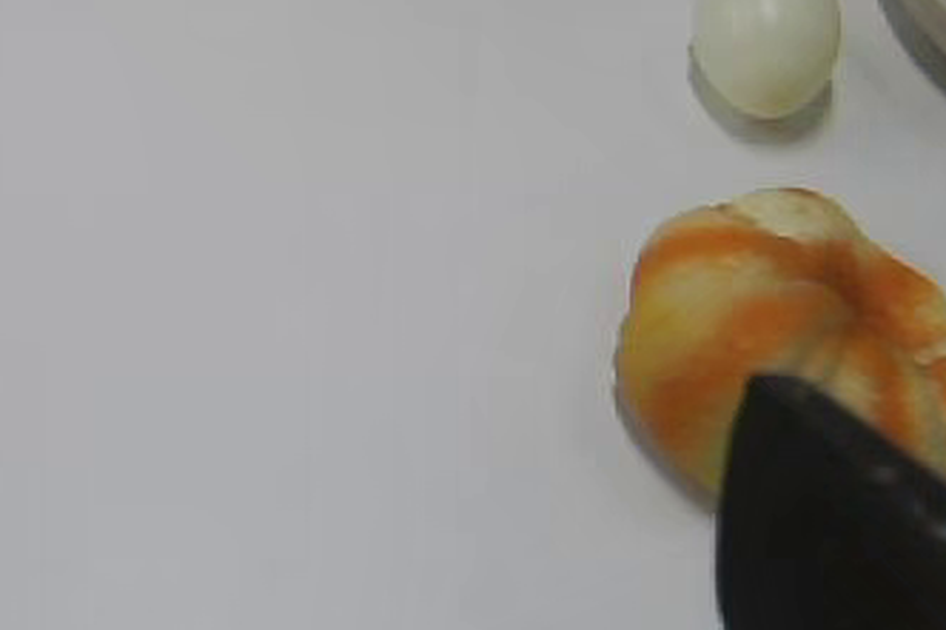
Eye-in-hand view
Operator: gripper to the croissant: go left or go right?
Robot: Should be right.
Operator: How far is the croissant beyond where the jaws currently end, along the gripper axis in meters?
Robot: About 0.216 m along the axis.
